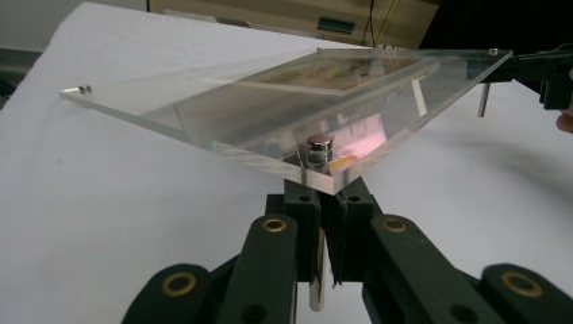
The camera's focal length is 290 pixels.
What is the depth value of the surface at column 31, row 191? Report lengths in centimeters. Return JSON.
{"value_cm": 16.0}
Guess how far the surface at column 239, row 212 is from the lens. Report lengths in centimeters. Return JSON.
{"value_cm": 18.4}
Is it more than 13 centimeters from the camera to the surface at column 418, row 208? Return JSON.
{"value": true}
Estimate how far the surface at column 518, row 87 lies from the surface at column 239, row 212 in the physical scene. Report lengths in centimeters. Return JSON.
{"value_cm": 66.7}
